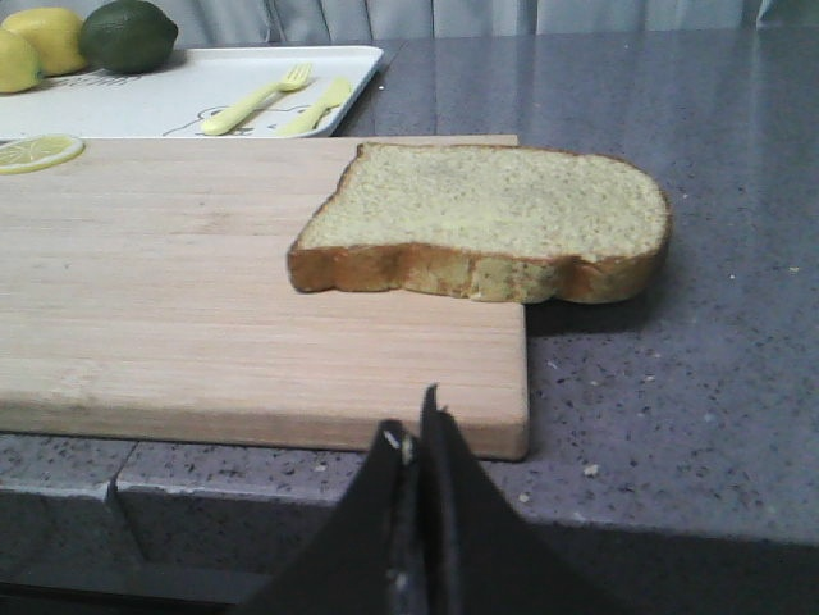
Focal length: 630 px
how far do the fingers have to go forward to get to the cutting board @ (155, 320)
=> around 0.116 m
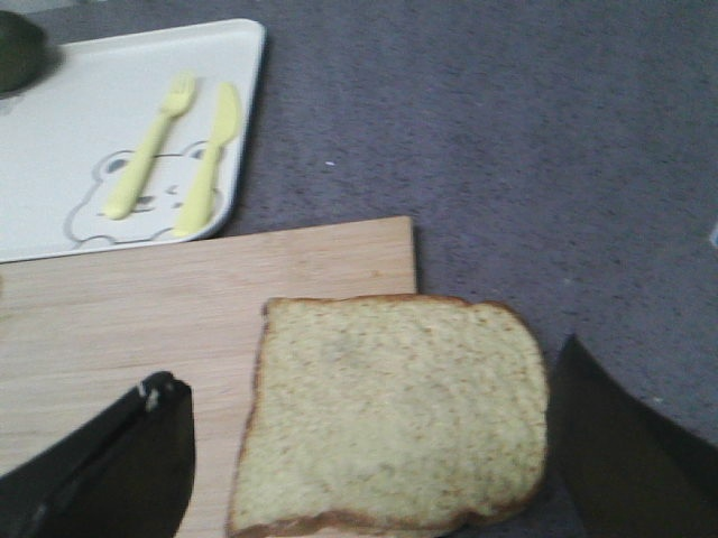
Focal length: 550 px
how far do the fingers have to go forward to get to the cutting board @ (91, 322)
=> around 0.201 m
